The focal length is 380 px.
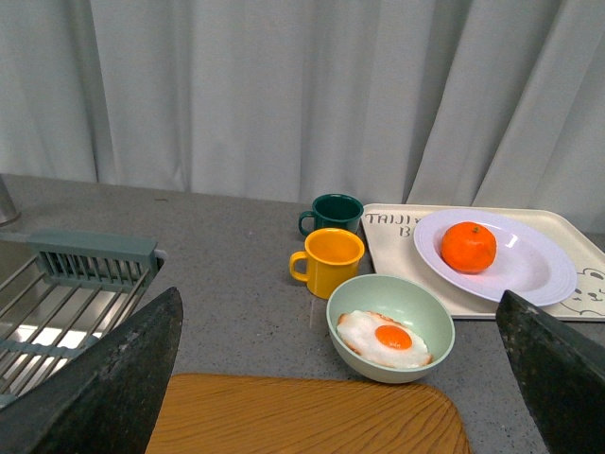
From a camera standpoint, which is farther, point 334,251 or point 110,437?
point 334,251

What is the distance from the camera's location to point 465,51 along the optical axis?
0.521m

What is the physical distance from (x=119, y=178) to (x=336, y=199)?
0.428 m

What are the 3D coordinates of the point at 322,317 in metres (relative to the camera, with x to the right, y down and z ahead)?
(0.026, 0.105, 0.467)

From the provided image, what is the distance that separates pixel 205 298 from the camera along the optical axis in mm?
484

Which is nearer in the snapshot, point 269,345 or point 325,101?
point 269,345

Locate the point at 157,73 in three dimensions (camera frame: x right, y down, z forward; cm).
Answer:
(-23.0, -25.3, 59.7)

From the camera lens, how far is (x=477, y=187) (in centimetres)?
66.5

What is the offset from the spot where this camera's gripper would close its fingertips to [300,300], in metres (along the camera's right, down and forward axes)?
(-0.013, 0.069, 0.388)

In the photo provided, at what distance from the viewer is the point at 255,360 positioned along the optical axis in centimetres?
40.4

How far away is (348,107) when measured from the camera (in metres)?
0.600

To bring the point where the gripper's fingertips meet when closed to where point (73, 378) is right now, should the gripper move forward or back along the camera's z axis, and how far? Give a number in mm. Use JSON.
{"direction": "back", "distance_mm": 36}

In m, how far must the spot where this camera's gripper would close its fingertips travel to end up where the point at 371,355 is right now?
0.312

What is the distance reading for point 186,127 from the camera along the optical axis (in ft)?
2.147

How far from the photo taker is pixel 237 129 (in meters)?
0.633

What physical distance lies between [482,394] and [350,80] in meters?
0.456

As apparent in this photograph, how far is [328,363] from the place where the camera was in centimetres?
40.6

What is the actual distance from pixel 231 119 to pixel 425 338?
449 millimetres

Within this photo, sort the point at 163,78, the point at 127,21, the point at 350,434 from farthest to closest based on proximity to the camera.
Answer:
the point at 163,78, the point at 127,21, the point at 350,434

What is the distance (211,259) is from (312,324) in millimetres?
191

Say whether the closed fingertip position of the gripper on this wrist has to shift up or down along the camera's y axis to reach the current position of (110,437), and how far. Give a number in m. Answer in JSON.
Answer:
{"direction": "down", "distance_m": 0.019}

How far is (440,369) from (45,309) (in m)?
0.532

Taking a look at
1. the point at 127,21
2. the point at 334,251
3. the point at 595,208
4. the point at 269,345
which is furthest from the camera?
the point at 595,208

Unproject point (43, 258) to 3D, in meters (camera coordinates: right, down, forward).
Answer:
(-0.403, 0.041, 0.583)

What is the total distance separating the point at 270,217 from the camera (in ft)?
2.190

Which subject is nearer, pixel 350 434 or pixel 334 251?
pixel 350 434

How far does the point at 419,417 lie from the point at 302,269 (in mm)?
239
